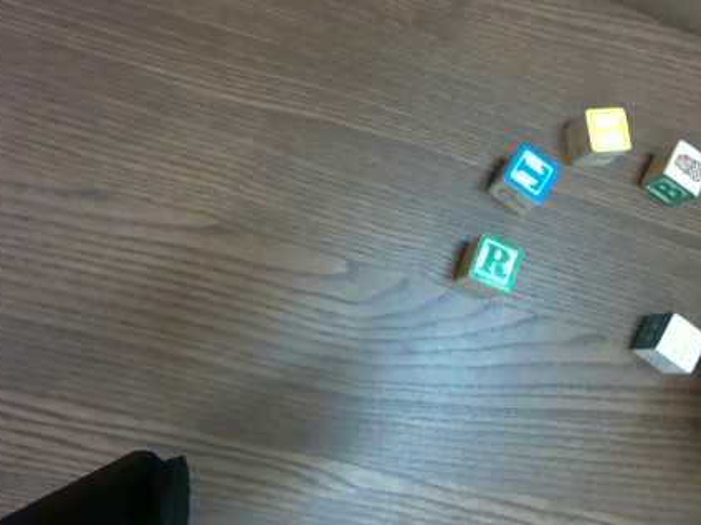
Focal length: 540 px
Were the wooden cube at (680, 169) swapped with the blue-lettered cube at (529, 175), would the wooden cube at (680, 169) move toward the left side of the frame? yes
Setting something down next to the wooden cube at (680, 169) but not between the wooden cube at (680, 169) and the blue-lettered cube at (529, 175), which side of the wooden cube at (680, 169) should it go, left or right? right
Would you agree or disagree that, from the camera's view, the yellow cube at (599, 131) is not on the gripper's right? disagree
